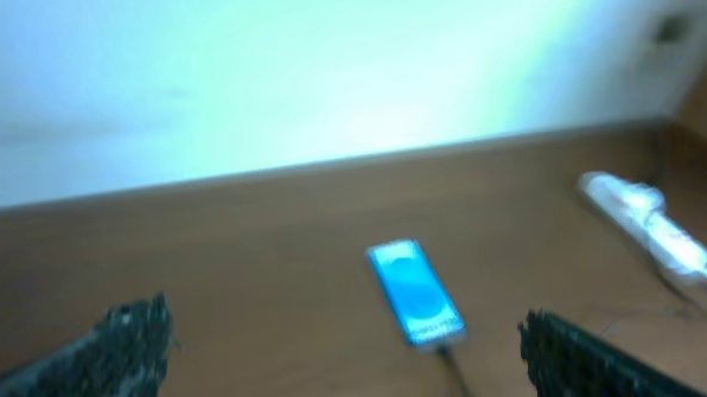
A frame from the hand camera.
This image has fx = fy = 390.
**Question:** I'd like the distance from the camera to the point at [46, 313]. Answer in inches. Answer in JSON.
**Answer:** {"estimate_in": 18.8}

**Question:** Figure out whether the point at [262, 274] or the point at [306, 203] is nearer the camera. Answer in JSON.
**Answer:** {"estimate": "point at [262, 274]"}

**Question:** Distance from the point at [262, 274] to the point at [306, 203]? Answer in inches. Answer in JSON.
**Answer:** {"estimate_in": 6.0}

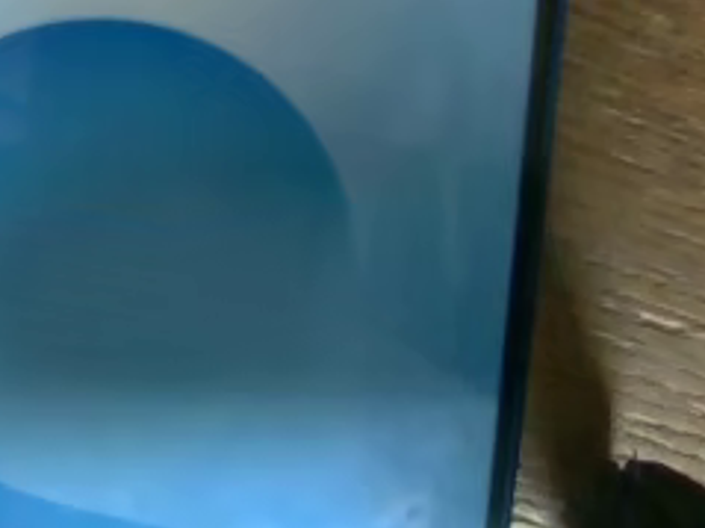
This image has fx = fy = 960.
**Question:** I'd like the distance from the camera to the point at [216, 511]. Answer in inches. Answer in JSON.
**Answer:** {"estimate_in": 3.7}

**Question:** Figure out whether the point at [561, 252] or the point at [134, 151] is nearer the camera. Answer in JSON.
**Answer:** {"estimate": "point at [134, 151]"}

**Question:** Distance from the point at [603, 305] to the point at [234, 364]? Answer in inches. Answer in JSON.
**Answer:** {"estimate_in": 1.5}

